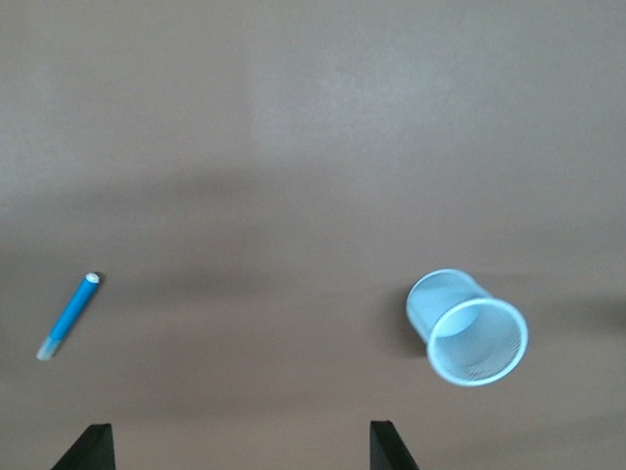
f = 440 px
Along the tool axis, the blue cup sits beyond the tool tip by 12.6 in.
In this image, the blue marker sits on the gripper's left.
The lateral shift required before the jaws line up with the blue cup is 9.3 in to the right.
